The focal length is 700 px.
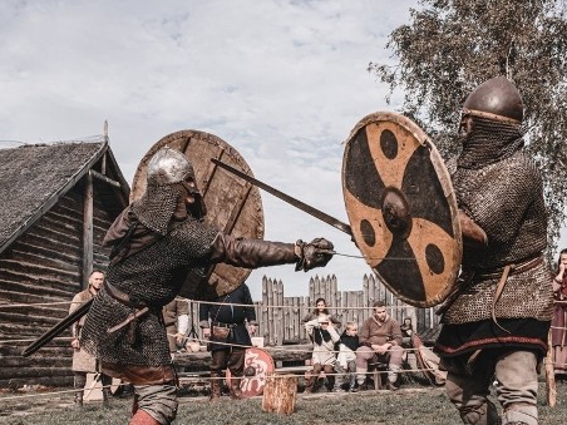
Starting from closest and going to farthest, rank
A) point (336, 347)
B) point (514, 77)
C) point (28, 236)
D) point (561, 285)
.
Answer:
1. point (561, 285)
2. point (336, 347)
3. point (28, 236)
4. point (514, 77)

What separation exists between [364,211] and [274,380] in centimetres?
353

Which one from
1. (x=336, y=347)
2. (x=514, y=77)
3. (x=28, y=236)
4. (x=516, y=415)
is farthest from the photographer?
(x=514, y=77)

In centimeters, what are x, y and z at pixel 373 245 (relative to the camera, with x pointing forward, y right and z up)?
(348, 44, -16)

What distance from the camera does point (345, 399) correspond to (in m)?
8.01

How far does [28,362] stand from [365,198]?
34.8 ft

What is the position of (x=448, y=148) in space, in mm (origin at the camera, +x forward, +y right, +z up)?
(19730, 4546, 1739)

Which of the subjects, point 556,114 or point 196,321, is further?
point 556,114

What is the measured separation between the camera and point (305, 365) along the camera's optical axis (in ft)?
36.4

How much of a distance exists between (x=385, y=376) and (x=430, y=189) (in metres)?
7.49

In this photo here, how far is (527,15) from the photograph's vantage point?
19432 mm

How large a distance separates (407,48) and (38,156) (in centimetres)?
1062

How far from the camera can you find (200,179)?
196 inches

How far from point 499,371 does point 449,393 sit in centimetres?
35

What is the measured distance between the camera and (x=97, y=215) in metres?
15.7

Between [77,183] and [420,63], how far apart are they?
1035 cm

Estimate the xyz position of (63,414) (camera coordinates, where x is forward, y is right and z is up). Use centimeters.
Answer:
(737, -237, -218)

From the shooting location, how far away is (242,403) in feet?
24.7

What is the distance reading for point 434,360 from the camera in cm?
1045

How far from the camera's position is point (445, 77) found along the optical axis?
19.6 meters

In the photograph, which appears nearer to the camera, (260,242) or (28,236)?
(260,242)

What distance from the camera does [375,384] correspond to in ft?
30.8

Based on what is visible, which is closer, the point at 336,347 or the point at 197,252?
the point at 197,252
